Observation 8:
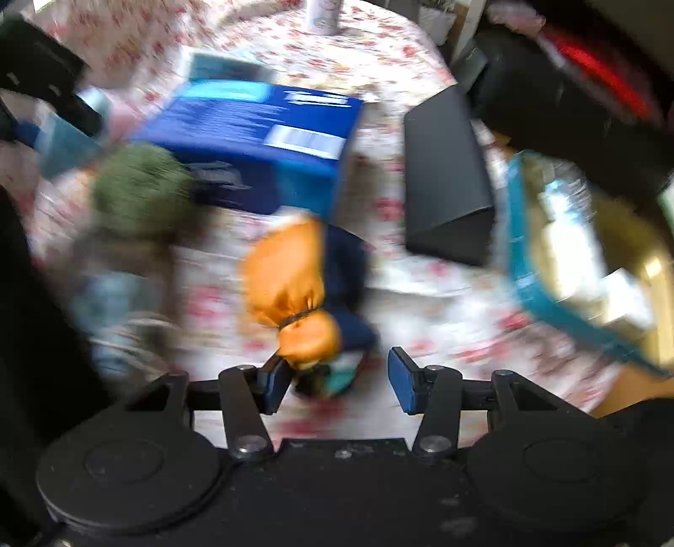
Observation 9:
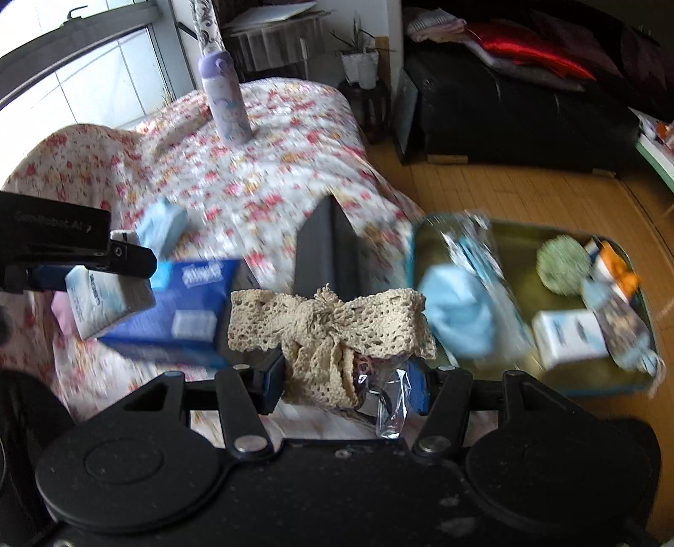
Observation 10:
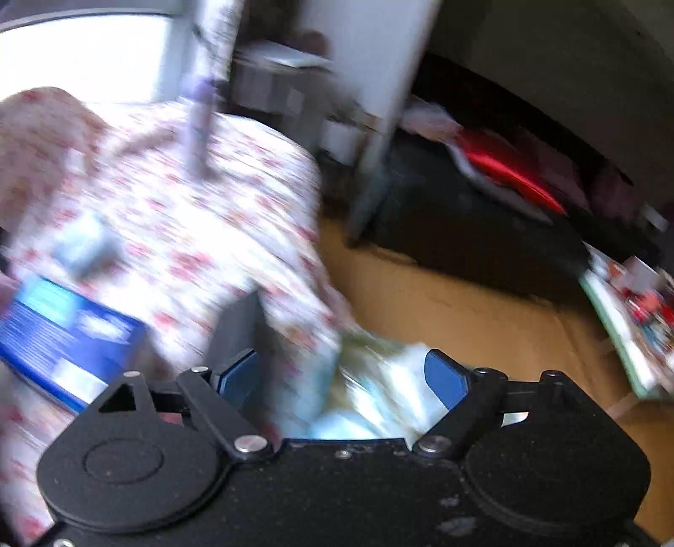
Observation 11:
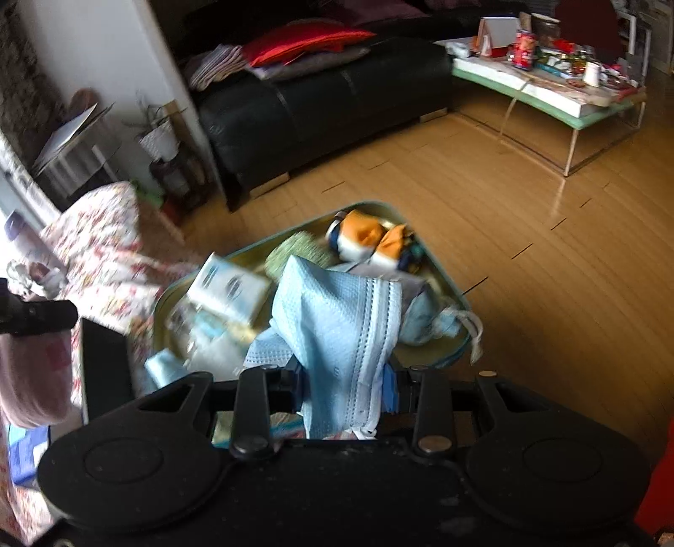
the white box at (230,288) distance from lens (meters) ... 0.295
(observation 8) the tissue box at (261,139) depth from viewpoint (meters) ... 0.165
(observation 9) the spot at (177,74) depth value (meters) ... 1.031
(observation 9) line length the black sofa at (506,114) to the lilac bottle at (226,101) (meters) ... 0.844
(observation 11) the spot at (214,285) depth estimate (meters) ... 0.292
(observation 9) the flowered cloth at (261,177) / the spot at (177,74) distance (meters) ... 1.148
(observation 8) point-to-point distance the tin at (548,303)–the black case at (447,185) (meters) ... 0.112
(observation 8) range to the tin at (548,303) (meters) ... 0.193
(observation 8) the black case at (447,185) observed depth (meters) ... 0.192
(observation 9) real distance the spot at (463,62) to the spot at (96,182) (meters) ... 1.097
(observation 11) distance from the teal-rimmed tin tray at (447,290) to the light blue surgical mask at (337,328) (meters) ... 0.173
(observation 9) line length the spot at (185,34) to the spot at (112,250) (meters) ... 1.388
